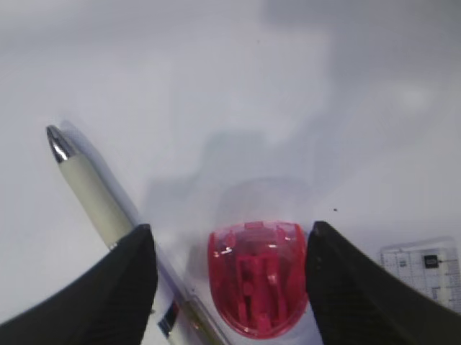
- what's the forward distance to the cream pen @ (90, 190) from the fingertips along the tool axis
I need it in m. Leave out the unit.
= 0.023
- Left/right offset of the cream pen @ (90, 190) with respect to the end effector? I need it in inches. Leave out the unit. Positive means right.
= -2.1
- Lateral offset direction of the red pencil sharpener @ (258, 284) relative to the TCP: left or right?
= right
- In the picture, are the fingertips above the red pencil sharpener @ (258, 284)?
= yes
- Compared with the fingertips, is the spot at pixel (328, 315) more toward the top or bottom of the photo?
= bottom
